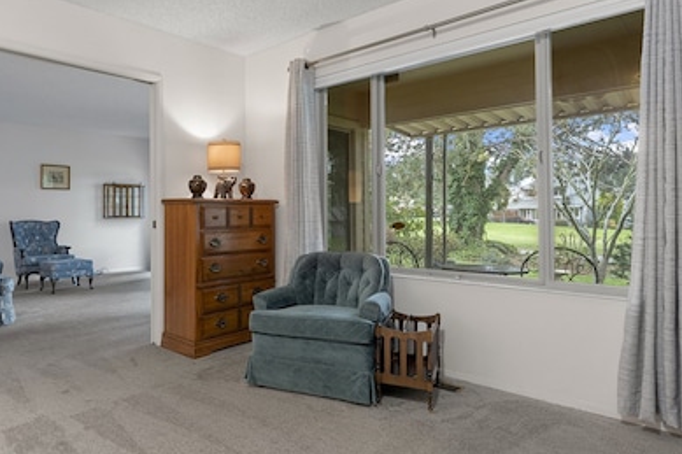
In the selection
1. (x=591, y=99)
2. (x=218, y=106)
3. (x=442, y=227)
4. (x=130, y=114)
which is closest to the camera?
(x=591, y=99)

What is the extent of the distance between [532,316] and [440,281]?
1.87 feet

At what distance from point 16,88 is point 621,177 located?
572cm

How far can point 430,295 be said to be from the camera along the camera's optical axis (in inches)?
134

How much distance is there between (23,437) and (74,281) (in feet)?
18.2

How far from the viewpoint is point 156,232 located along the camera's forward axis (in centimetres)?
381

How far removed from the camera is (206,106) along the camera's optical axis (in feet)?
13.5

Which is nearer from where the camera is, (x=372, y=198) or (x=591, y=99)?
(x=591, y=99)

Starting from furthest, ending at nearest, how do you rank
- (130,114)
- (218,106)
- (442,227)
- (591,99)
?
(130,114) → (218,106) → (442,227) → (591,99)

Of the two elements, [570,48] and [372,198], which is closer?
[570,48]

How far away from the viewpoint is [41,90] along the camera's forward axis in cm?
511

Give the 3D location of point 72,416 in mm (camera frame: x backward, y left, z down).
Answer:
(-2367, 1391, 979)

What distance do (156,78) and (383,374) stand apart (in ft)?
9.11

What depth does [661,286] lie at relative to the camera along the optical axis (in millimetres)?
2523

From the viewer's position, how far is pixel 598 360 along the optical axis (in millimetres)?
2832

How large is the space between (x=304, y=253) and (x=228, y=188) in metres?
0.89

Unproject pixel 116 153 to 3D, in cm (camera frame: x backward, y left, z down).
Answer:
(-830, 410, -134)

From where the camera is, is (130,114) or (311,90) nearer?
(311,90)

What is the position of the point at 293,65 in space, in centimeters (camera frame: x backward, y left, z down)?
(-384, 40, -129)

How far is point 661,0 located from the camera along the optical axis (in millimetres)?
2513

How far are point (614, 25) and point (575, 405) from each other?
6.78 feet

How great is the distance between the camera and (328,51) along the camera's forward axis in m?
3.85

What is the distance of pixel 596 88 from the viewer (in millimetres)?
2952
